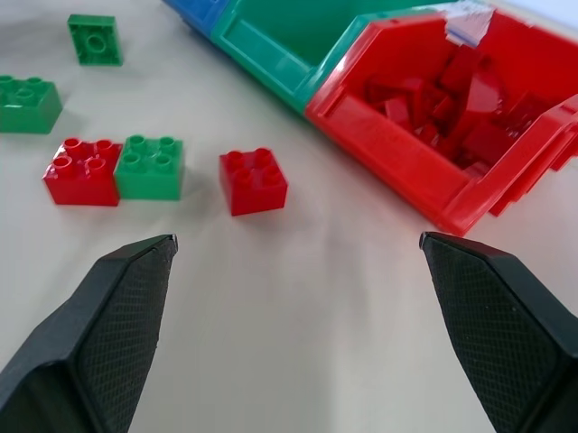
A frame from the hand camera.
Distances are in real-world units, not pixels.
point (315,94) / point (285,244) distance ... 10 centimetres
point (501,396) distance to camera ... 7 centimetres
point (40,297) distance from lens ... 15 centimetres
